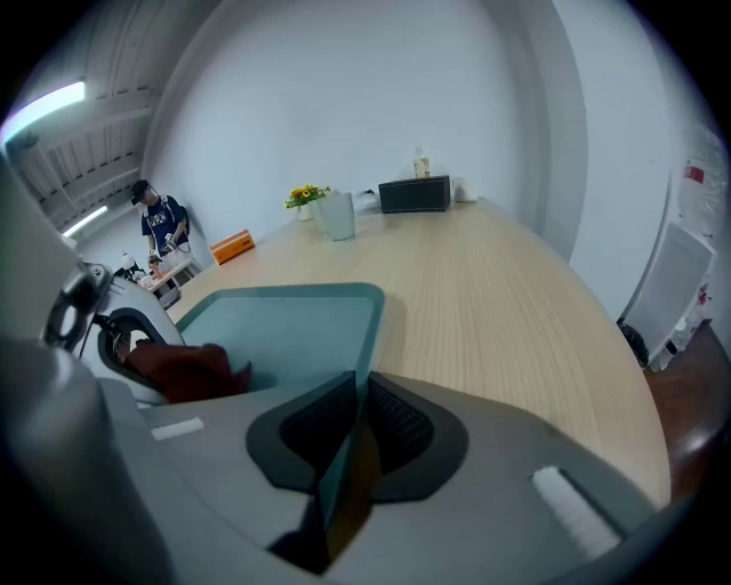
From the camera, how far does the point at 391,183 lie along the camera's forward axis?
48.7cm

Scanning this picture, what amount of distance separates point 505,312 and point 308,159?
106.4 centimetres

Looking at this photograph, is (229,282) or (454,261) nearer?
(454,261)

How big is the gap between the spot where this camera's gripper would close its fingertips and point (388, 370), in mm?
28

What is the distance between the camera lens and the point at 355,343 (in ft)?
0.48

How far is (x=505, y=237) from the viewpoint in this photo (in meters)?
0.26

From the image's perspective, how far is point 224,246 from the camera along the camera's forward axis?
19.75 inches

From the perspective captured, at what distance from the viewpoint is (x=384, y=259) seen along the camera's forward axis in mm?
267

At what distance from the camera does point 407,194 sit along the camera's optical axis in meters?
0.48

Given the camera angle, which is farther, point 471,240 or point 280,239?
point 280,239

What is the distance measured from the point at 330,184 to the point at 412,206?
567 mm

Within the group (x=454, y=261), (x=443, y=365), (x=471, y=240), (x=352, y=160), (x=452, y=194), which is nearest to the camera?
(x=443, y=365)

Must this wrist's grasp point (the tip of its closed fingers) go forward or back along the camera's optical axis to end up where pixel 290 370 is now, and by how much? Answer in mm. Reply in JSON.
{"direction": "forward", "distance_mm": 31}

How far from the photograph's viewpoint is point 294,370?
13.7 centimetres

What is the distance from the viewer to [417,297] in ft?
0.59

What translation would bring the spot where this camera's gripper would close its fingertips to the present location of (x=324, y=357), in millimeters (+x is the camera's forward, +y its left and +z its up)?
(32, 28, -5)

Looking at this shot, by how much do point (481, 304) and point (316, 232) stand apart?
0.50 meters

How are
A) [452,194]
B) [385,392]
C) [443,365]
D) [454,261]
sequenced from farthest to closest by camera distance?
[452,194]
[454,261]
[443,365]
[385,392]

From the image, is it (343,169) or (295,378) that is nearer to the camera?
(295,378)

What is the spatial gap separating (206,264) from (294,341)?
2.81 m

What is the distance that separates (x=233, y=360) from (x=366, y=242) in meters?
0.30

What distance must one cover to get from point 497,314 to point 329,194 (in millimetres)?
939

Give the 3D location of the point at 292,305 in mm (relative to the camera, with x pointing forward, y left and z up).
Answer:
(210, 94, -21)

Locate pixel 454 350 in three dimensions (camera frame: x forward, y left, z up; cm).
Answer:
(12.0, -6.8, -4.7)

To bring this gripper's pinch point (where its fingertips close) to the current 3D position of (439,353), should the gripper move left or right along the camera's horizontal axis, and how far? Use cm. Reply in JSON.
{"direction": "right", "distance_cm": 6.3}

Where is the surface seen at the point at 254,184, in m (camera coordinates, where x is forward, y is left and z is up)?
(0.974, 0.786, 0.737)

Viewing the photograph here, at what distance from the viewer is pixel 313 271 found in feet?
0.94
